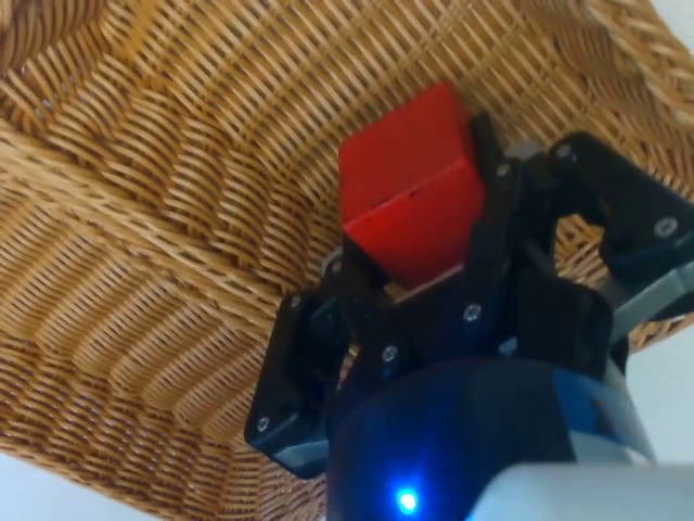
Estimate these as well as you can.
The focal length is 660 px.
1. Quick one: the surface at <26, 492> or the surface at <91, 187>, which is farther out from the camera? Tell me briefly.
I think the surface at <26, 492>.
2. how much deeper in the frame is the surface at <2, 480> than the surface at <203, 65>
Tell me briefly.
Roughly 9.8 inches farther from the camera.
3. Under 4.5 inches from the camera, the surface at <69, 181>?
no
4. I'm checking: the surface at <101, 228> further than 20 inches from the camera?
no
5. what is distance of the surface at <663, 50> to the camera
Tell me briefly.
Maybe 8.6 inches.
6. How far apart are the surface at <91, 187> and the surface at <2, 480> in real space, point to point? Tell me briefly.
Around 14.9 inches.
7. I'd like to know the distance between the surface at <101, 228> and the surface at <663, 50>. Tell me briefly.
roughly 8.5 inches
